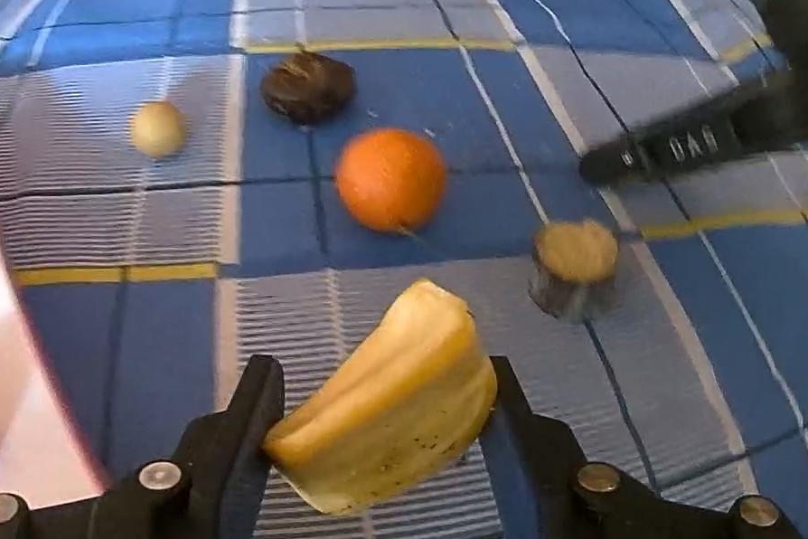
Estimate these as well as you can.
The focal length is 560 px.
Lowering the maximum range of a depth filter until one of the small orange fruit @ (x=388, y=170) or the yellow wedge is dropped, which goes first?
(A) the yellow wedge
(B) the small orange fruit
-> (B) the small orange fruit
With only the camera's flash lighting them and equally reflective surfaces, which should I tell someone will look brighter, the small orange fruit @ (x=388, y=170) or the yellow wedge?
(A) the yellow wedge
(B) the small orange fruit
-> (A) the yellow wedge
